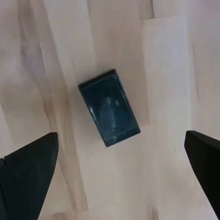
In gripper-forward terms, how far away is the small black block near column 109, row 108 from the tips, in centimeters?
6.2 cm ahead.

